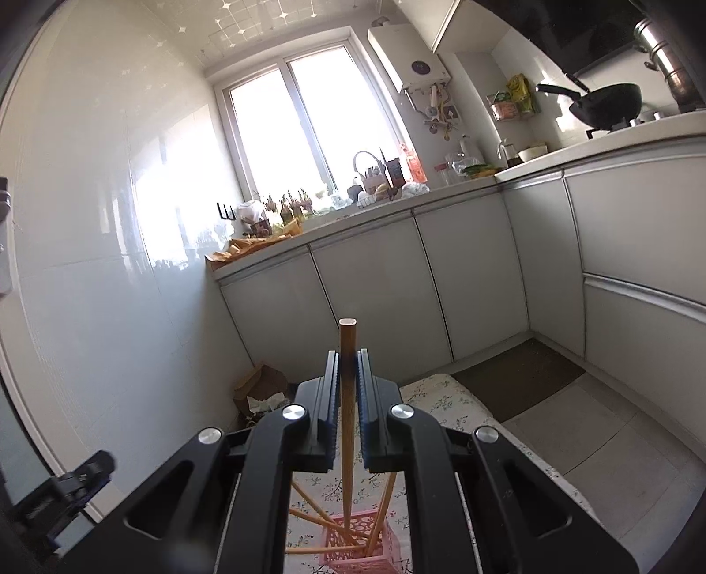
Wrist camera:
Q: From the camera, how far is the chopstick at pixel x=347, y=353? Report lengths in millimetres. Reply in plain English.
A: Roughly 117 millimeters.
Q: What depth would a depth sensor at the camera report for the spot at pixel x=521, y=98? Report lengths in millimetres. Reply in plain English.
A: Estimated at 912 millimeters.
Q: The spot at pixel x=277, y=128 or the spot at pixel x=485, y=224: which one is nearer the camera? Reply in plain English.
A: The spot at pixel x=485, y=224 is closer to the camera.
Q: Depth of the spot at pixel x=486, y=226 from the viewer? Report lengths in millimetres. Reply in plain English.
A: Roughly 948 millimeters.
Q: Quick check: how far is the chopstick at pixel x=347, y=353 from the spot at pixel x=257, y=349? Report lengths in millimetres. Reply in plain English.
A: I'd say 1018 millimeters.
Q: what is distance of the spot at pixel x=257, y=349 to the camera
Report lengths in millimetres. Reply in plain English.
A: Around 1046 millimeters.
